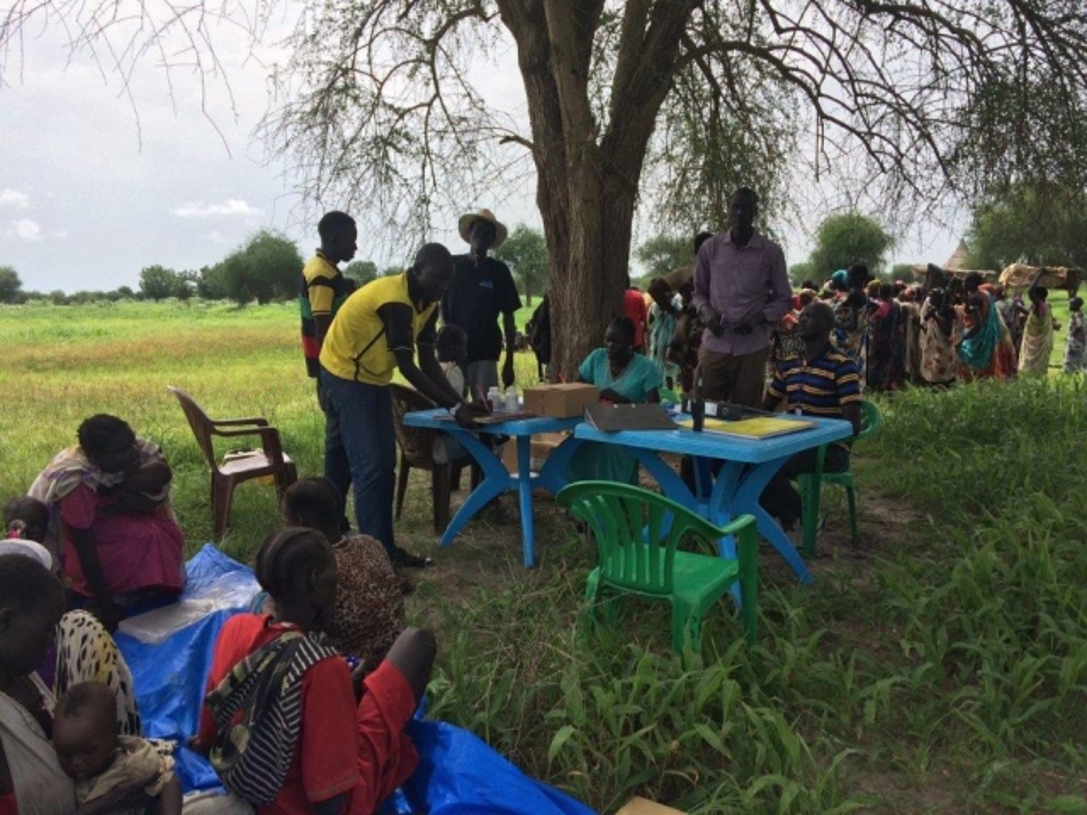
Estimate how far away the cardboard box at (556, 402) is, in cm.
440.6
